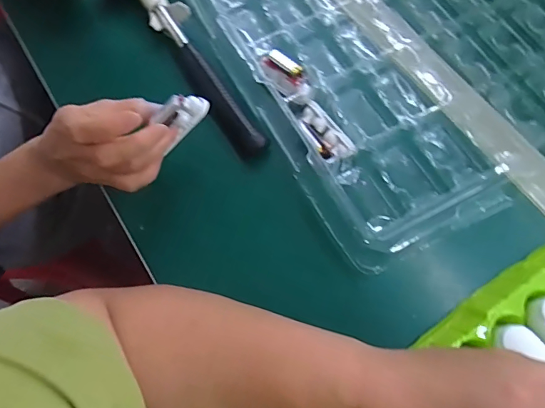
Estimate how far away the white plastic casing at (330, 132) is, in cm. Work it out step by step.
Edges: (304, 106), (350, 156)
Real span ≈ 5.9 cm
Span in the image = √((350 − 304)² + (156 − 106)²) = 68 px
Focal length ≈ 420 px
Depth = focal length × real span / span in the image = 420 × 5.9 / 68 = 36.4 cm
